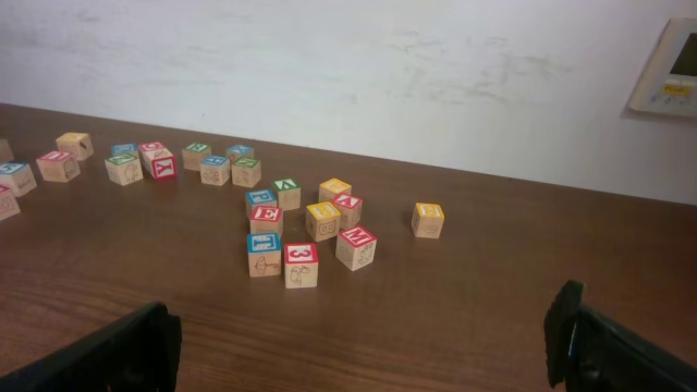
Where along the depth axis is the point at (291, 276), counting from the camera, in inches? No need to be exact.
13 inches
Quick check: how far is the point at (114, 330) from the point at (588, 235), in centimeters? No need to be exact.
55 centimeters
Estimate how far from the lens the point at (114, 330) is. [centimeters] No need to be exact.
7 centimeters
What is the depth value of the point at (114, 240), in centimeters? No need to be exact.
37 centimeters
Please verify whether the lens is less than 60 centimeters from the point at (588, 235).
yes
